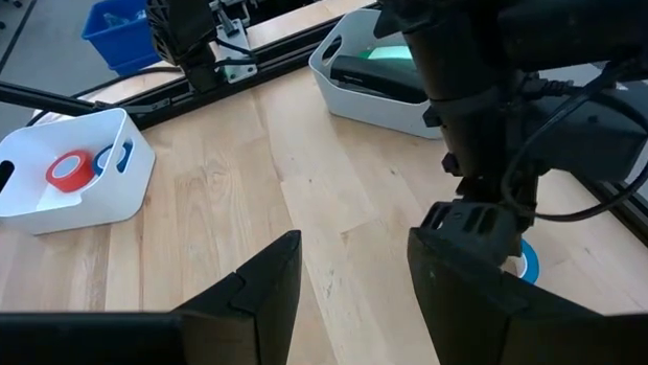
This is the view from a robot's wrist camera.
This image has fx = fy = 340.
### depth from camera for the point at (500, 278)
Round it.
Around 0.07 metres.

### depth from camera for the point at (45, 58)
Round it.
Around 2.65 metres.

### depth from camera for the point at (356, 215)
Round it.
Around 0.38 metres.

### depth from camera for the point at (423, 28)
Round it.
Around 0.19 metres.

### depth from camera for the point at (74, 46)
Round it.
Around 2.66 metres.

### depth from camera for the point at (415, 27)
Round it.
Around 0.19 metres.

